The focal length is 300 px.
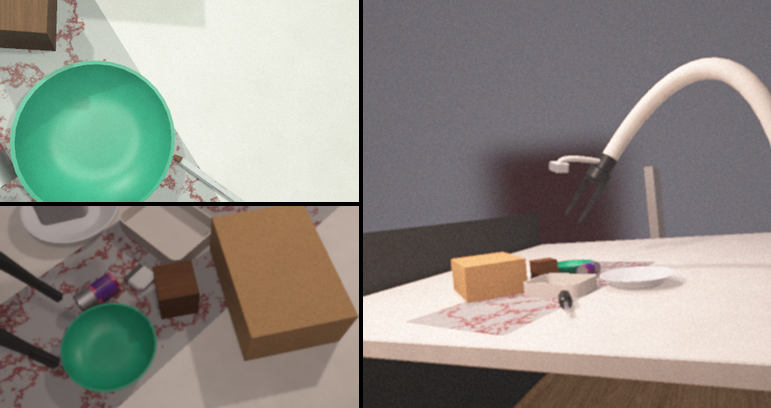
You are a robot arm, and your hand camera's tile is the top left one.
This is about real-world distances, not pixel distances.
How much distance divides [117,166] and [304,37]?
236 mm

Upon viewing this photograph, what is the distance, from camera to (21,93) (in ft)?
0.798

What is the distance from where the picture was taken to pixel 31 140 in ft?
0.757

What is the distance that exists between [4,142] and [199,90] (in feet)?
0.568

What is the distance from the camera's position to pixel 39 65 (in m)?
0.248

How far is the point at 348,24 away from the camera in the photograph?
34.5 cm

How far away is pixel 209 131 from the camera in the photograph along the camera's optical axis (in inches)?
11.35

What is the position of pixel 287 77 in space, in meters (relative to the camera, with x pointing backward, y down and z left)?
(-0.317, -0.024, -0.113)

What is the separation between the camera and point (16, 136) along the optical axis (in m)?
0.218

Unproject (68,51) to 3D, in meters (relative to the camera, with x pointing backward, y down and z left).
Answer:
(-0.256, -0.042, 0.096)

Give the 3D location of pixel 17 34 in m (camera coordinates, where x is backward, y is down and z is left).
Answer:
(-0.203, -0.046, 0.111)

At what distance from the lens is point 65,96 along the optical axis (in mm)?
245

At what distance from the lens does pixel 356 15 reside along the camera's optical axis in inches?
13.75

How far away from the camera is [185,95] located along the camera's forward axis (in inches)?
11.18
